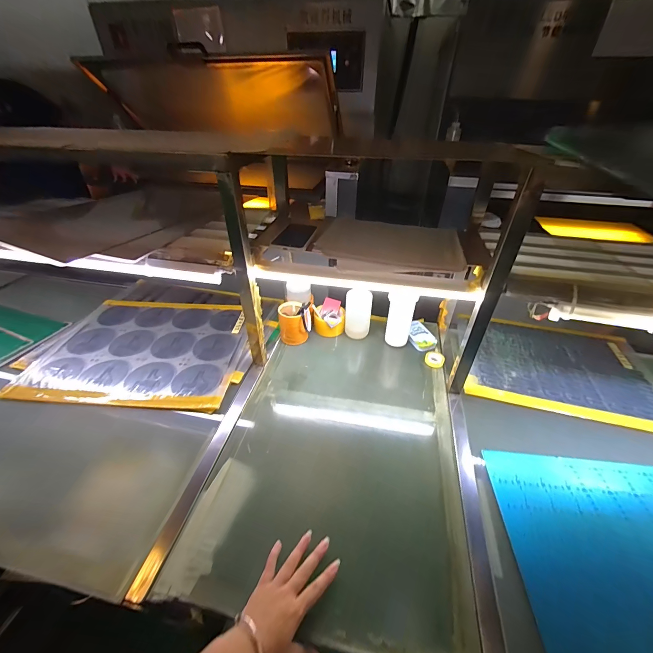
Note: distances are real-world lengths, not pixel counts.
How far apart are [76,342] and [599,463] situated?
1304mm

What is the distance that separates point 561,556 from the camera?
1.628 ft

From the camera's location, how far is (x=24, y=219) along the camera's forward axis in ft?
3.217

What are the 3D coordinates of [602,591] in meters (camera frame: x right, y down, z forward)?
(0.412, 0.395, 0.450)

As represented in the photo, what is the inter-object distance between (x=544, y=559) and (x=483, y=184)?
30.02 inches

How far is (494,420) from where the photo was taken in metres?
0.865

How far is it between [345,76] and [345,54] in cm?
9.9

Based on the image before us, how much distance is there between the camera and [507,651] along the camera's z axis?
1.331 ft

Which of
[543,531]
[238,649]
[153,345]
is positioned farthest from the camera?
[153,345]

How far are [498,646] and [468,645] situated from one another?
3.9 centimetres

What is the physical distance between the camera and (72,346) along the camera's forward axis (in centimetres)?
82.7

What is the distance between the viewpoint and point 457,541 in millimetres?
509

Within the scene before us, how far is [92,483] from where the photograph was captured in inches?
23.51

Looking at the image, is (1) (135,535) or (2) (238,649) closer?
(2) (238,649)

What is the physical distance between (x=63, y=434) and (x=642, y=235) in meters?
2.415

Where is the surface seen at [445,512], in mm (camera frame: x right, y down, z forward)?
(216, 337, 548)

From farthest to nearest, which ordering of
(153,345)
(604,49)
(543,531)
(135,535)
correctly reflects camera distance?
(604,49) → (153,345) → (135,535) → (543,531)

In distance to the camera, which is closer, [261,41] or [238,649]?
[238,649]

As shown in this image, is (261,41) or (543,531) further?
(261,41)

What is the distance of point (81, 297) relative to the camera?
121.2cm

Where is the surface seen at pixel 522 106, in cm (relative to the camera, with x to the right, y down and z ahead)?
(104.4, -117.6, 161.3)

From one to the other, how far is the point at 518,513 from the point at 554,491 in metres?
0.095

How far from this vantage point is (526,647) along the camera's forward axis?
16.25 inches
